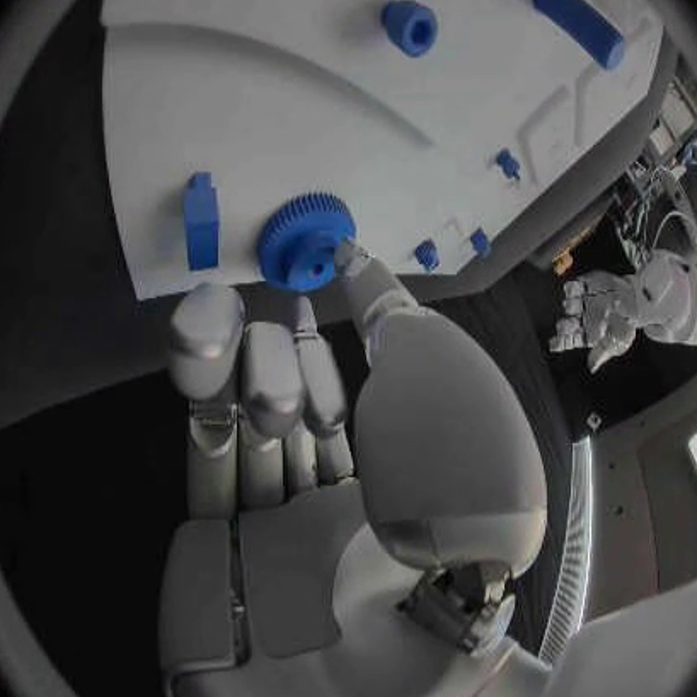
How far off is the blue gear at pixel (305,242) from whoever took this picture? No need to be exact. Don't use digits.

One hundred twelve millimetres

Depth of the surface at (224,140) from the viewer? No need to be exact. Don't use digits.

Sixty-five millimetres

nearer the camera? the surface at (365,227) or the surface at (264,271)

The surface at (264,271)

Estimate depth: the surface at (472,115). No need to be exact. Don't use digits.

Ninety-one millimetres

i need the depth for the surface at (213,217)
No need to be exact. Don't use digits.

Sixty-six millimetres

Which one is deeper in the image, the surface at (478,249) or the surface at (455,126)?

The surface at (478,249)

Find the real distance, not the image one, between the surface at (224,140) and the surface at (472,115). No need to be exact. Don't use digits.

One hundred twenty-six millimetres

